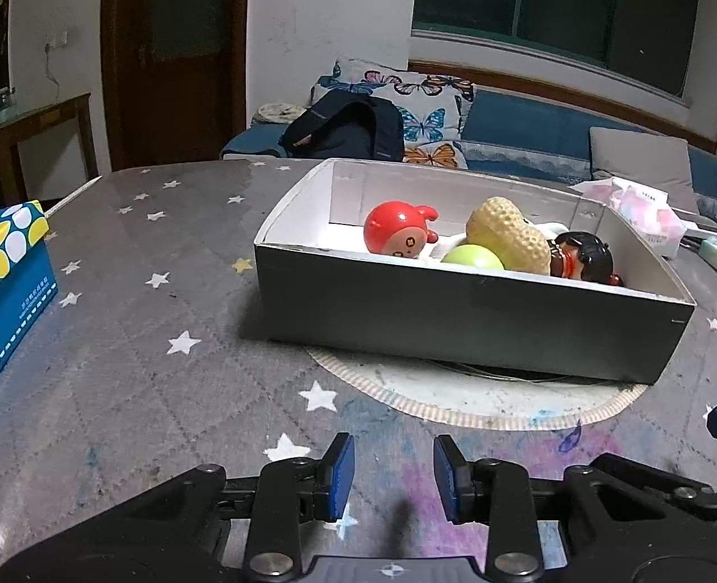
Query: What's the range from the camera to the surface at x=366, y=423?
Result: 8.7 inches
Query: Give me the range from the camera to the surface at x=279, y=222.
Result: 10.7 inches
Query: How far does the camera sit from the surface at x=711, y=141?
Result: 75.1 inches
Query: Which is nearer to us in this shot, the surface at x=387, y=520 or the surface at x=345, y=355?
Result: The surface at x=387, y=520
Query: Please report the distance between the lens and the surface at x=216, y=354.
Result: 10.4 inches
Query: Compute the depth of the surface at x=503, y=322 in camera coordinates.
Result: 9.2 inches
